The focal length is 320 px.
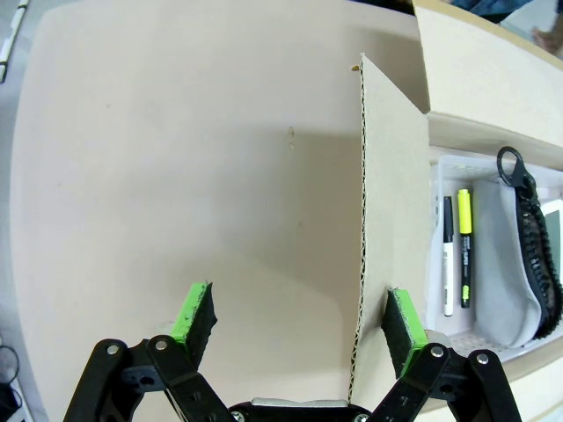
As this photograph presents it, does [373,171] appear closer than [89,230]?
Yes

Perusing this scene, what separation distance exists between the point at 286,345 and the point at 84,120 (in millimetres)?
320

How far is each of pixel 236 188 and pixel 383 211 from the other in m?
0.190

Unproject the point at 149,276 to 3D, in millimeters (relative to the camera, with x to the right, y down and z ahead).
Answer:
(-132, 61, 297)

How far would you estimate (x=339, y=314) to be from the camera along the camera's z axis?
1.058ft

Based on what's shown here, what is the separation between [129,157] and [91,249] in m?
0.103

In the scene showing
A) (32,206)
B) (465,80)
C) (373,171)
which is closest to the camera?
(373,171)

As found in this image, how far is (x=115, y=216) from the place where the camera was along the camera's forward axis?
0.953 feet

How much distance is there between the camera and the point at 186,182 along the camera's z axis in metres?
0.299

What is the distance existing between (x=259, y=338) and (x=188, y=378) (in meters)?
0.245

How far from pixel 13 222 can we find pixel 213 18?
323 mm

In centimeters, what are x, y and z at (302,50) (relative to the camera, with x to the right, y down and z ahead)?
(2.2, -17.6, 30.9)

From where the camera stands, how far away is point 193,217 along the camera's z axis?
30.1 cm

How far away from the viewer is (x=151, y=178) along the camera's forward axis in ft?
0.965

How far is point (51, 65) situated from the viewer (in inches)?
10.70

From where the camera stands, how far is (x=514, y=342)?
259 millimetres

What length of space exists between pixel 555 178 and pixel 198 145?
47.1 cm

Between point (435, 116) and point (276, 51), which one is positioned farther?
point (276, 51)

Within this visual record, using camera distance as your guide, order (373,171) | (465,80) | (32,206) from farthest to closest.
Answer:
(32,206) → (465,80) → (373,171)

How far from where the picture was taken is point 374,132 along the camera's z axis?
0.430 feet

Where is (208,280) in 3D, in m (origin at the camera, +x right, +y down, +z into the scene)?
(-0.071, 0.064, 0.304)

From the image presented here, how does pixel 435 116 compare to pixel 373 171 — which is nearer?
pixel 373 171

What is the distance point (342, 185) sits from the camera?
1.045ft
